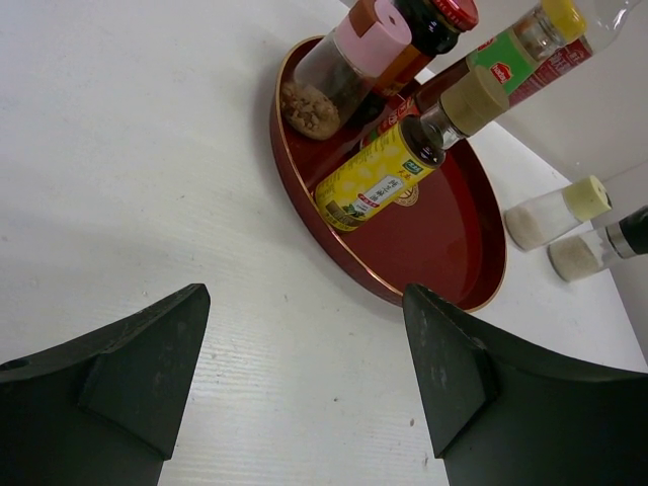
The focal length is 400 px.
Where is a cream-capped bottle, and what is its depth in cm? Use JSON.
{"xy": [556, 212], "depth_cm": 47.4}
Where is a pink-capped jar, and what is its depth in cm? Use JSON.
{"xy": [349, 56], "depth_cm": 28.1}
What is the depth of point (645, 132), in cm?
69.7
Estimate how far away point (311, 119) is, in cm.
32.5
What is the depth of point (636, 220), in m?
0.49
